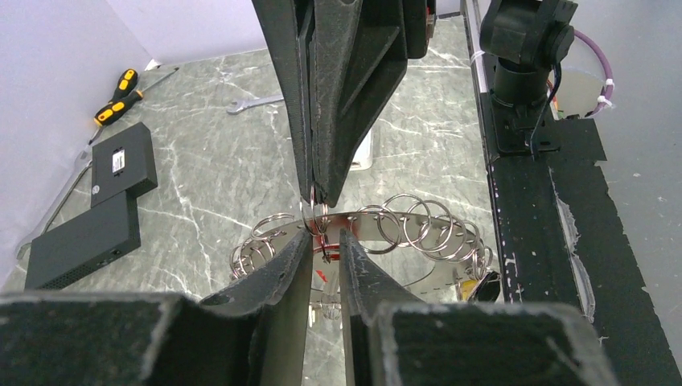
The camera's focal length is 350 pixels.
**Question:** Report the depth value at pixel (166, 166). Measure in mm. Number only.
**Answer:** 583

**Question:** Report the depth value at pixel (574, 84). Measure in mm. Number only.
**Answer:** 460

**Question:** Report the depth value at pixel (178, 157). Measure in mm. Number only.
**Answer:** 588

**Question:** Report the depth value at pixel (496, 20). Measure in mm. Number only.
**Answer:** 366

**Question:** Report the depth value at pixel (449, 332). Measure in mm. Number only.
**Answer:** 32

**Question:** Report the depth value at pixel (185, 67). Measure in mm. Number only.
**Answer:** 750

